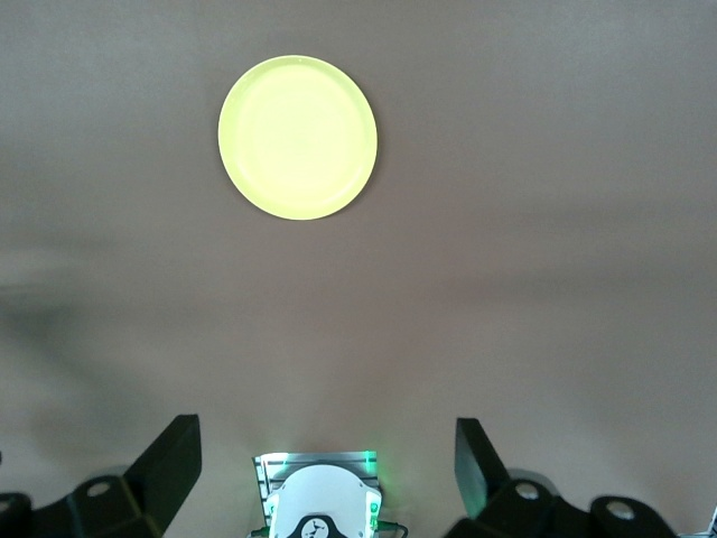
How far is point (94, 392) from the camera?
64.5cm

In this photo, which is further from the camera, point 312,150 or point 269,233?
point 269,233

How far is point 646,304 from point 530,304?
0.163 metres

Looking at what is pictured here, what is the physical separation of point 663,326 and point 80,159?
0.806m

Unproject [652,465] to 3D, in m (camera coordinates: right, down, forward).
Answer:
(0.471, 0.315, 0.694)

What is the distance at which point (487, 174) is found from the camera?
53.4cm

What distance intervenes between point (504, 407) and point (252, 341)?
0.388 meters

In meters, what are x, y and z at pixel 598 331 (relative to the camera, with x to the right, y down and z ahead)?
(0.336, 0.085, 0.609)

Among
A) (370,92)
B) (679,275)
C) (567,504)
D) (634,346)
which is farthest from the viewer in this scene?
(634,346)

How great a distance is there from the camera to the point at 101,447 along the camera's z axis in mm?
681

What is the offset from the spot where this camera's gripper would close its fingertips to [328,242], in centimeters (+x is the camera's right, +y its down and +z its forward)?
(-3.1, -9.6, 40.1)

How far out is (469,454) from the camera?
0.416 ft

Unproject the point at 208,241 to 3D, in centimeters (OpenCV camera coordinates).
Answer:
(-19.9, -3.8, 56.4)

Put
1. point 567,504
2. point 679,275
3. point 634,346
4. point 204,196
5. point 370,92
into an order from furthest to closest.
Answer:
1. point 634,346
2. point 679,275
3. point 204,196
4. point 370,92
5. point 567,504

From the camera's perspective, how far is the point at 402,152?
20.68 inches

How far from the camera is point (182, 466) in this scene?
134mm

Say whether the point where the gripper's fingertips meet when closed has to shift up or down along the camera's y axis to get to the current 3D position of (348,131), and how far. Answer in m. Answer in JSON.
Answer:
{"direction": "up", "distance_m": 0.224}

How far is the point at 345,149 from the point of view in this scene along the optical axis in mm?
520

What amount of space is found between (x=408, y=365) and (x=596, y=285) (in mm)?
281

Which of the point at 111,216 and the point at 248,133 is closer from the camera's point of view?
the point at 248,133

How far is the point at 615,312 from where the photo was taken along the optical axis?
1.965 feet

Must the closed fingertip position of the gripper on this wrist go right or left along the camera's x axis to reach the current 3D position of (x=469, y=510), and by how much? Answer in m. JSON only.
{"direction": "right", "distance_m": 0.043}

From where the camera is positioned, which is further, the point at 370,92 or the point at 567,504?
the point at 370,92

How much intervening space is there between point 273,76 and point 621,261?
49.9cm

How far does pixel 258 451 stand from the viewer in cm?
68.3

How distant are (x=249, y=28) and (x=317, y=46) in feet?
0.255

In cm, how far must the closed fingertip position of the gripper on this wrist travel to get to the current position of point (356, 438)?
54.9
